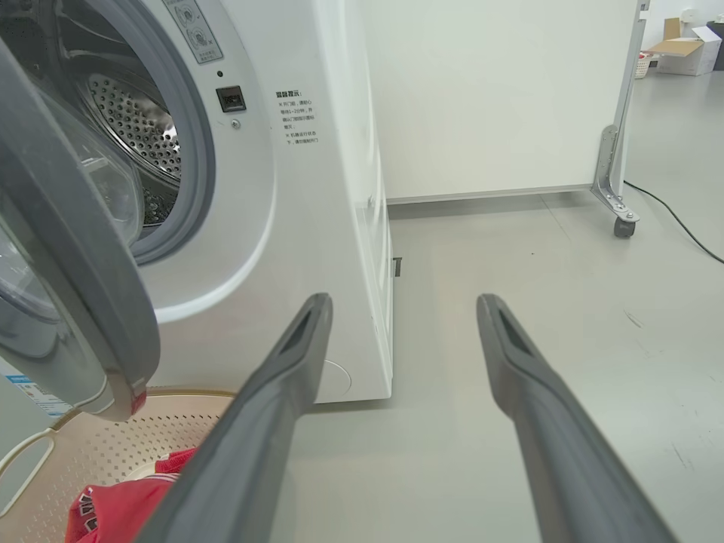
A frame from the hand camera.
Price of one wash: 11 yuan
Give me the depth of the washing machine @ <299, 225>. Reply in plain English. It's about 402 mm away.
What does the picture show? It shows a gripper's view of an open white washing machine with a basket of red fabric in front of it.
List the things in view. Washing machine, laundry basket, red cloth, white board on a wheeled stand, cable, cardboard box, gripper fingers.
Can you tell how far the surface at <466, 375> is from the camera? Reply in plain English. Close to 614 mm.
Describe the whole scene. A white front-loading washing machine stands on a pale floor with its door open, and a beige basket holding red fabric sits in front of it. A white board on a wheeled stand is behind, with a black cable on the floor and an open box in the background. Two grey gripper fingers reach in from the bottom.
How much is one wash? One wash costs 11 yuan.
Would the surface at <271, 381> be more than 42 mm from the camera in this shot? Yes.
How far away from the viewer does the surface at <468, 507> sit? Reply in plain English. 439 mm, roughly.
